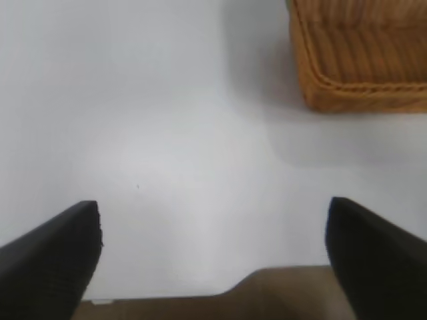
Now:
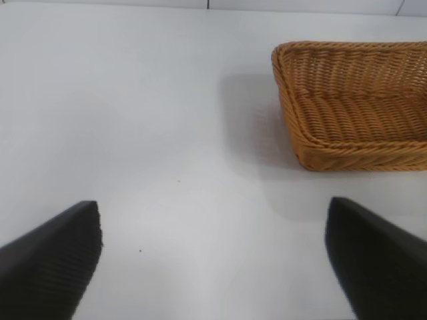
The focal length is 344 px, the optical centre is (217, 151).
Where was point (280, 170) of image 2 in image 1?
[285, 110]
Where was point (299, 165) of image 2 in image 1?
[306, 106]
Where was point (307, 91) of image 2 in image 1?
[320, 19]
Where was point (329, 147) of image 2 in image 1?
[341, 88]
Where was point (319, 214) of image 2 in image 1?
[323, 158]
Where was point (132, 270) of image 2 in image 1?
[129, 212]
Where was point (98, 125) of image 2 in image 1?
[87, 56]
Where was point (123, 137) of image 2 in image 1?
[116, 70]
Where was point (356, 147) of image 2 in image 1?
[371, 89]
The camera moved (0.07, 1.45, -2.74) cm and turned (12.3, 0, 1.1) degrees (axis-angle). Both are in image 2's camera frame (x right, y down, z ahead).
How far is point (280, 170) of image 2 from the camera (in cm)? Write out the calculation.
Match in image 1: (285, 110)
Lens distortion: small
Without the rotation = (285, 110) rotated by (-12.3, 0, -1.1) degrees = (285, 183)
Disparity in y = 183 - 170 = 13 px
Pixels from centre = 183 - 151 = 32 px
Depth = (focal length * move down - pixels from centre * move ahead) / disparity = (344 * 1.45 - 32 * (-2.74)) / 13 = (498.8 - (-87.68)) / 13 = 586.48 / 13 = 45.1 cm
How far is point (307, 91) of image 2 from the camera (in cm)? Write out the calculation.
Match in image 1: (320, 19)
Lens distortion: small
Without the rotation = (320, 19) rotated by (-12.3, 0, -1.1) degrees = (312, 97)
Disparity in y = 97 - 91 = 6 px, too small to triangulate
Depth ≈ 51.3 cm
